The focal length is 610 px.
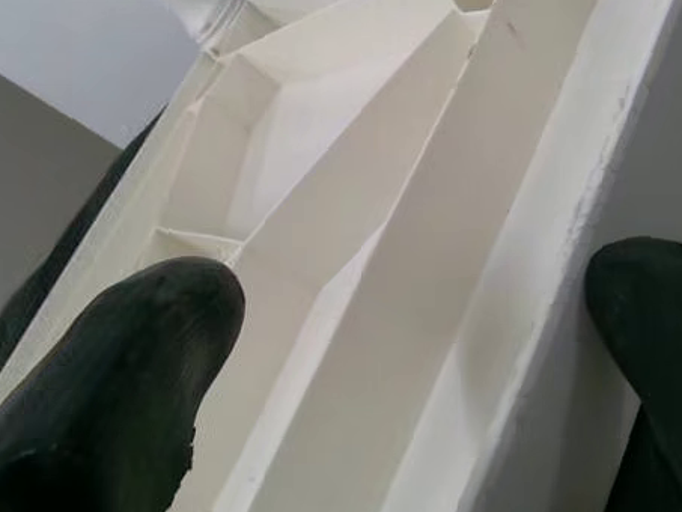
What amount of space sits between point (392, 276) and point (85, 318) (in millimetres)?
66

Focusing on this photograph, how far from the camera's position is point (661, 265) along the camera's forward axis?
0.083 meters

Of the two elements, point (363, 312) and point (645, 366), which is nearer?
point (645, 366)

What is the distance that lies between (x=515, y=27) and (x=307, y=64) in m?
0.152

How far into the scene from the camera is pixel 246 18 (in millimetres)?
336

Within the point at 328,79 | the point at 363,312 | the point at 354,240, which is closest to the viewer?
the point at 363,312

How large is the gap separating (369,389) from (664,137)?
7.2cm

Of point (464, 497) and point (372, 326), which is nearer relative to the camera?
point (464, 497)

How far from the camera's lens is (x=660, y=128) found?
0.101 meters

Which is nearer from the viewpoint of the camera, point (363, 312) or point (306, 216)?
point (363, 312)

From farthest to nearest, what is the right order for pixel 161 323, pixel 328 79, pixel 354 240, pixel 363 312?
pixel 328 79 > pixel 354 240 > pixel 363 312 > pixel 161 323

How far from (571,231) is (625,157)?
0.016 m

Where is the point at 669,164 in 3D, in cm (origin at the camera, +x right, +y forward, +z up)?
(5.7, 10.2, 1.6)

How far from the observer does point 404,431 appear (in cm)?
12.7

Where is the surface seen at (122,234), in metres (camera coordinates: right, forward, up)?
(-0.103, 0.291, 0.011)

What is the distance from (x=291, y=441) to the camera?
0.118 m

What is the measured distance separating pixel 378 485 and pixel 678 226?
0.246 ft

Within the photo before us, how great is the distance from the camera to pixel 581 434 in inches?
3.68

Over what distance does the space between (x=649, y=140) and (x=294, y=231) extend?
10.1 centimetres

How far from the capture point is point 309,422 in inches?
4.69

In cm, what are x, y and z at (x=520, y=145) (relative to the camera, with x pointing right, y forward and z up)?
(4.2, 14.0, 2.6)

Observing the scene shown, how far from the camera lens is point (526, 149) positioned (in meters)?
0.141

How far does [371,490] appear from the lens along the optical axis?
12.3cm
